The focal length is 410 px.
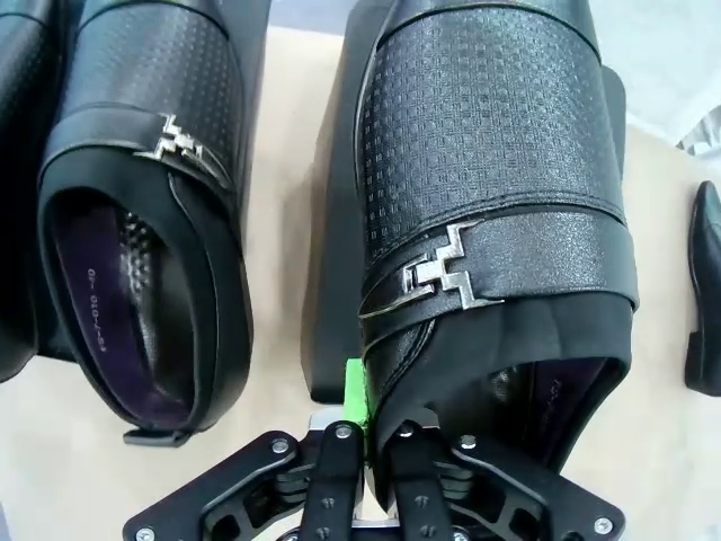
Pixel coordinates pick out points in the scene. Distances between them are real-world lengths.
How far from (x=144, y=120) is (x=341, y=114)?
0.114m

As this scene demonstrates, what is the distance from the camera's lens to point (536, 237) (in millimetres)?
84

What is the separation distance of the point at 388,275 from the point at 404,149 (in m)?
0.032

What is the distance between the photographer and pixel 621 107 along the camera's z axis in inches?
9.42

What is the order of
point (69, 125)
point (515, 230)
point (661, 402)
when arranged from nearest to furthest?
1. point (515, 230)
2. point (69, 125)
3. point (661, 402)

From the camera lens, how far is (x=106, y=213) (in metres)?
0.170

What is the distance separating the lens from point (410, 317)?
0.092 meters

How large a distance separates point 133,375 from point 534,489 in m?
0.181

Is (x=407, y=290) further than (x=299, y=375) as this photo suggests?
No

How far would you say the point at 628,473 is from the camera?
14.18 inches

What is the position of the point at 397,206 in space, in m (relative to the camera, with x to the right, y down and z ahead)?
(0.009, -0.017, 0.100)

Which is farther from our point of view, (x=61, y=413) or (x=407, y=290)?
(x=61, y=413)

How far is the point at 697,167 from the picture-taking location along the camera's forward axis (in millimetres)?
405

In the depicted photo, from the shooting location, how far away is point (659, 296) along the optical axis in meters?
0.376

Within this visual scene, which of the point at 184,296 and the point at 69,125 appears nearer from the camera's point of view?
the point at 69,125

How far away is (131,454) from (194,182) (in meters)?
0.256

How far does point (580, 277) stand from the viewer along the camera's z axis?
80mm

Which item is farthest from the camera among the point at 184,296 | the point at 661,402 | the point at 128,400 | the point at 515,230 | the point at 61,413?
the point at 661,402

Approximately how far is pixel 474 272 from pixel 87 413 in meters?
0.331

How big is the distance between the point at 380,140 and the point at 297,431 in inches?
10.14

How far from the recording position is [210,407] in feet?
0.506

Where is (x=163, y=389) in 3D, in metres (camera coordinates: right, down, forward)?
(-0.101, 0.059, 0.187)

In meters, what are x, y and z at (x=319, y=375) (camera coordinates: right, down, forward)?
(-0.025, 0.062, 0.245)
